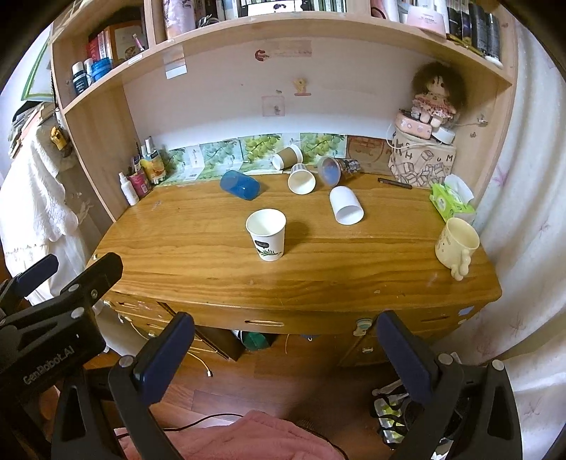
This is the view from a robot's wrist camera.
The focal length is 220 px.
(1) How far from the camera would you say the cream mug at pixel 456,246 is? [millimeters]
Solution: 336 millimeters
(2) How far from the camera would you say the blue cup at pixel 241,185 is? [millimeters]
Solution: 550 millimeters
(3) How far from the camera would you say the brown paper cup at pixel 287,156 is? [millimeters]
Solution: 641 millimeters
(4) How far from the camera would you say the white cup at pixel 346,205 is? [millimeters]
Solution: 455 millimeters
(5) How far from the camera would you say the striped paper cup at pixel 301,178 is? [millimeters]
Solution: 560 millimeters
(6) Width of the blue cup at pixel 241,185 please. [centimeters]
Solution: 6.6 centimeters
